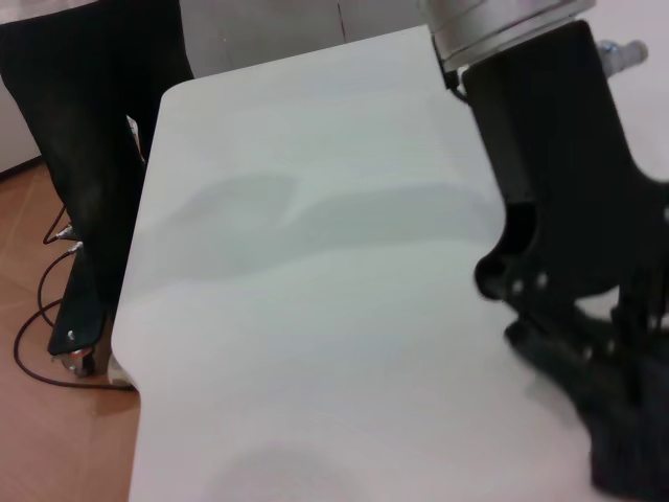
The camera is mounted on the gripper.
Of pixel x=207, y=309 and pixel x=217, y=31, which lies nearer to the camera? pixel x=207, y=309
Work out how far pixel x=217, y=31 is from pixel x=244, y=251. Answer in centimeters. 145
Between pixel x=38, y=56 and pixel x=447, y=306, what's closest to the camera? pixel x=447, y=306
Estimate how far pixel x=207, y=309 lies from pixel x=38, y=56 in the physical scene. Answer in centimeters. 91
